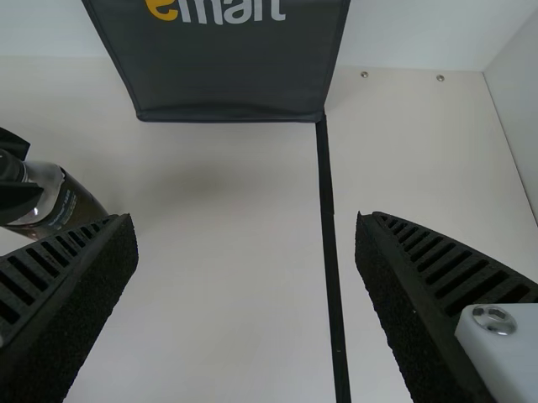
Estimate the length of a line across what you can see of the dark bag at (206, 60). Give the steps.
Physical size ≈ 28.9 cm
Edges: (113, 60), (334, 60)
Size in the image = 334 − 113 = 221 px
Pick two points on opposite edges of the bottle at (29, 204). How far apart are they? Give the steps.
Physical size ≈ 7.1 cm
Edges: (10, 230), (58, 165)
Size in the image = √((58 − 10)² + (230 − 165)²) = 81 px
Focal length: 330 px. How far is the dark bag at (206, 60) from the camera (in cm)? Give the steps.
Distance from the camera = focal length × physical size ÷ size in the image = 330 × 28.9 ÷ 221 = 43.2 cm
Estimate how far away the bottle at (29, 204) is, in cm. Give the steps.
Distance from the camera = focal length × physical size ÷ size in the image = 330 × 7.1 ÷ 81 = 28.9 cm
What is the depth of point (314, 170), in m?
0.502
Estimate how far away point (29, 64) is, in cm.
56.6
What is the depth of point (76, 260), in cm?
8.6
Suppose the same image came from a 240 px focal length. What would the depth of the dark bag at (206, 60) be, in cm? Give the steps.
Distance from the camera = focal length × physical size ÷ size in the image = 240 × 28.9 ÷ 221 = 31.4 cm
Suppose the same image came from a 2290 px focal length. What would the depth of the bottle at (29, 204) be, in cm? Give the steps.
Distance from the camera = focal length × physical size ÷ size in the image = 2290 × 7.1 ÷ 81 = 200.7 cm
